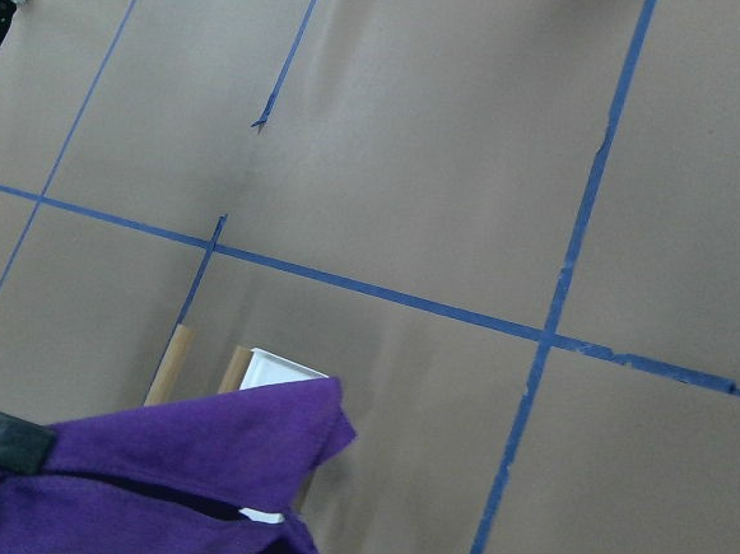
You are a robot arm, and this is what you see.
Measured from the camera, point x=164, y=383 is 46.9 centimetres away.
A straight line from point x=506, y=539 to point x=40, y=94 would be 103.9 centimetres long.
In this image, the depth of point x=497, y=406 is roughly 46.8 centimetres.
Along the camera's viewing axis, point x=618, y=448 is 41.7 centimetres out.
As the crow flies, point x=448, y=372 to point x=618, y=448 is 14.2 centimetres.
